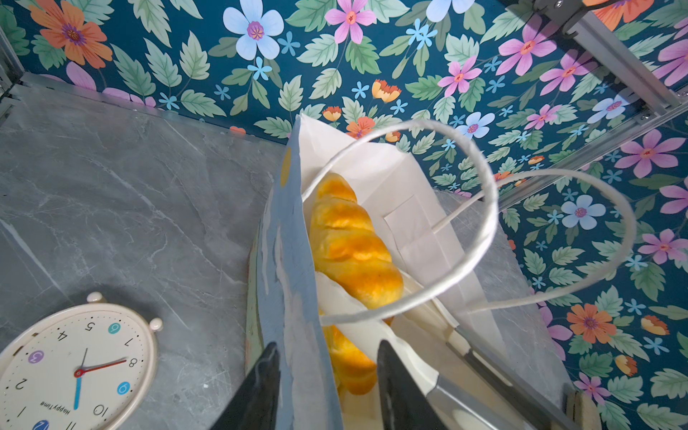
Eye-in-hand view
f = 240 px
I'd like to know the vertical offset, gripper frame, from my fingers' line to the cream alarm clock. That's 5.7 inches down, gripper frame.
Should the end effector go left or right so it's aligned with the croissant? Going by the photo, right.
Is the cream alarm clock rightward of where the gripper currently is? Nope.
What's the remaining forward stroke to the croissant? About 2.8 inches along the axis.
